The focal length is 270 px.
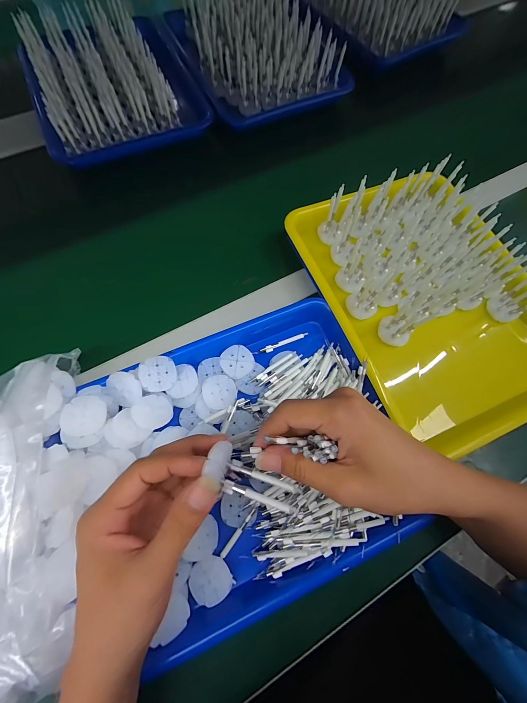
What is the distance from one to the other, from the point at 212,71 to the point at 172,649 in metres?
0.755

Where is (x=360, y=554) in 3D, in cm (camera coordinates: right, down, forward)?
(8.4, 17.5, 23.5)

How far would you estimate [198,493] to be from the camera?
0.165 meters

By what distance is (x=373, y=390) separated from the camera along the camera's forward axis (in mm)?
283

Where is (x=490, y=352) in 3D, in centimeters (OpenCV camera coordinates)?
(33.1, 0.2, 39.9)

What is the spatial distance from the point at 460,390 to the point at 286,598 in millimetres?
442

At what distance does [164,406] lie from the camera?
0.271 m

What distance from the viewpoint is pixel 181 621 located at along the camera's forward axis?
0.228m

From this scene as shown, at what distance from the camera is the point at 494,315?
346 mm

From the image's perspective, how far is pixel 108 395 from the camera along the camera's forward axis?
0.904 feet

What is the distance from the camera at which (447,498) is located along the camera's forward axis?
17.0 centimetres

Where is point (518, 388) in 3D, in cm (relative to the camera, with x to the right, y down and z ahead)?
(36.0, 5.2, 38.6)

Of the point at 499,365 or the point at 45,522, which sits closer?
the point at 45,522

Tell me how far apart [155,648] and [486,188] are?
687mm

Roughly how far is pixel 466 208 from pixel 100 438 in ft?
1.626

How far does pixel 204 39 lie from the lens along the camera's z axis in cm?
45.8

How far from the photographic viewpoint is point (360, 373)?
285 millimetres

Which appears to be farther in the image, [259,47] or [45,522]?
[259,47]

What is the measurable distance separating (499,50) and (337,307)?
1.024 meters

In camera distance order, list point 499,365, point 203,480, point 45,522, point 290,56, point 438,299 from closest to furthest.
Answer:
point 203,480
point 45,522
point 438,299
point 499,365
point 290,56

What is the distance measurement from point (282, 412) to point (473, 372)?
41.8cm

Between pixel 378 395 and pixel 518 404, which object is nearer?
pixel 378 395

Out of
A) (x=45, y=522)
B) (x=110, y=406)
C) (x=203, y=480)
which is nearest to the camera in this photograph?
(x=203, y=480)
